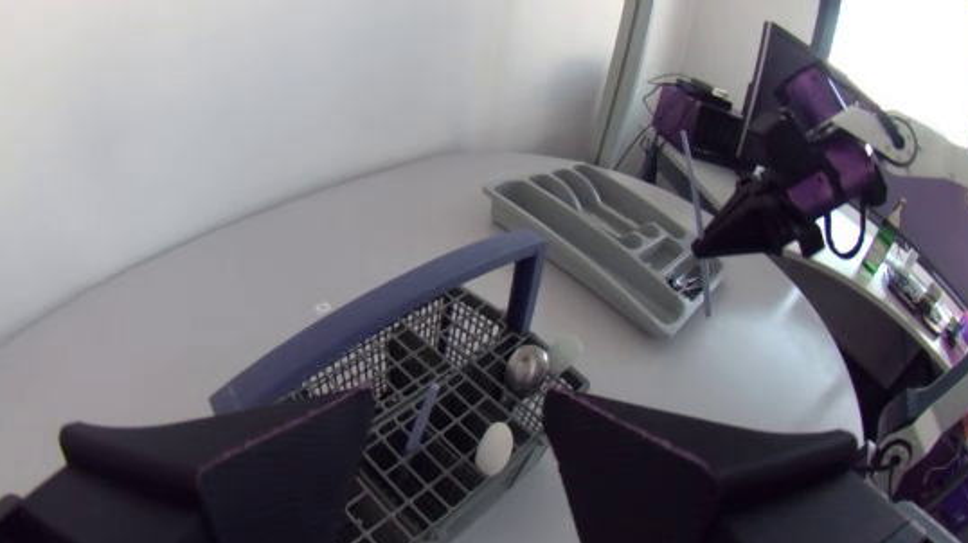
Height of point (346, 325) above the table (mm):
216
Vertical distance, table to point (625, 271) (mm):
20
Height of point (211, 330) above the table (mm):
0
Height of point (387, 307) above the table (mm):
217
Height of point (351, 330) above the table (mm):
216
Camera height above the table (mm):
340
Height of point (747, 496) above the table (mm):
298
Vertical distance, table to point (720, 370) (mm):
0
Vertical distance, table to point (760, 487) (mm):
300
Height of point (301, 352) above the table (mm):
214
